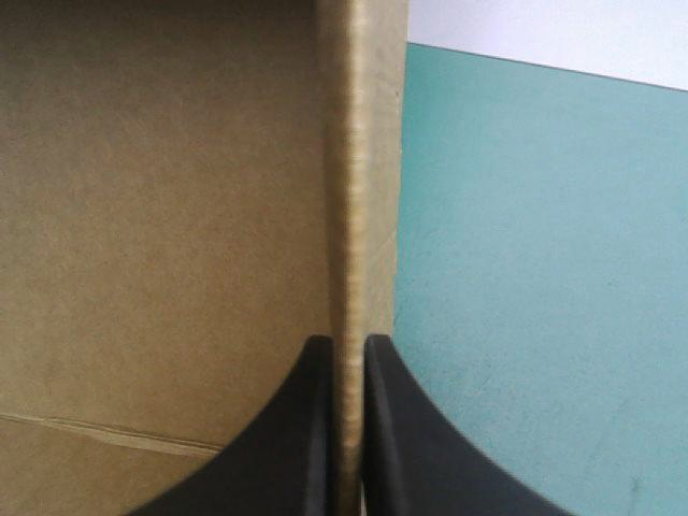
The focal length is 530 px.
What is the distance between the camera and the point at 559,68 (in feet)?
1.757

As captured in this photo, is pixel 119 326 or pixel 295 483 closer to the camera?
pixel 295 483

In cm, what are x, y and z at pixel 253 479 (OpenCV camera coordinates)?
(-1.1, 3.0, 6.6)

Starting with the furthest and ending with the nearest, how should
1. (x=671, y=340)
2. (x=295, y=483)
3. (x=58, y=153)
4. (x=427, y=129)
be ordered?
(x=427, y=129) > (x=671, y=340) > (x=58, y=153) > (x=295, y=483)

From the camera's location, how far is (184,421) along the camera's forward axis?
205 mm

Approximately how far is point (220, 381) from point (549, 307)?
1.007 feet

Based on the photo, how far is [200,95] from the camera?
178 mm

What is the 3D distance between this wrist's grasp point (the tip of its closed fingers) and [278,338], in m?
0.074

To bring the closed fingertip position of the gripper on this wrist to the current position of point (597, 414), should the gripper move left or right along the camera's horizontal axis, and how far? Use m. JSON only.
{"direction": "right", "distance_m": 0.181}

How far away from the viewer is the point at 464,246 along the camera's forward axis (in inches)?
17.93

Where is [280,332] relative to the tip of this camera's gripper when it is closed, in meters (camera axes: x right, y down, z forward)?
(-0.024, 0.004, 0.069)

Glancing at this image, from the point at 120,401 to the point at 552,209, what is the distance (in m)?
0.379

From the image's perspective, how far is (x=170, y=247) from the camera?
19.2 centimetres

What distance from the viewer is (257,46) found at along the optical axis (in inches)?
6.79

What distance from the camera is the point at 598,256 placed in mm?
438

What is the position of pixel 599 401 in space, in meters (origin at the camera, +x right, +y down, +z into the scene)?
(0.186, 0.122, 0.388)

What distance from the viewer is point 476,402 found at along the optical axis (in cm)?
39.8

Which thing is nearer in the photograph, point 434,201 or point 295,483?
point 295,483

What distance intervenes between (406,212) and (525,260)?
108 mm

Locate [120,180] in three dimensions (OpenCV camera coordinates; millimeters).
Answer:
(-78, -19, 188)

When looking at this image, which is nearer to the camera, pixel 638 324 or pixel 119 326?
pixel 119 326

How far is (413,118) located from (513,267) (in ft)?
0.584

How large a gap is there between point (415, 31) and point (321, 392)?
0.540 meters

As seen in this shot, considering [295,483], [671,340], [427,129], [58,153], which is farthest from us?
[427,129]

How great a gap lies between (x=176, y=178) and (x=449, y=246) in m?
0.312

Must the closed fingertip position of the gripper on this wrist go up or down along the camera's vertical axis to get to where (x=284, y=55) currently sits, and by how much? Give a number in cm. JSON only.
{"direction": "up", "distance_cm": 8.9}

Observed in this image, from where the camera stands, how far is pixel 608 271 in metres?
0.431
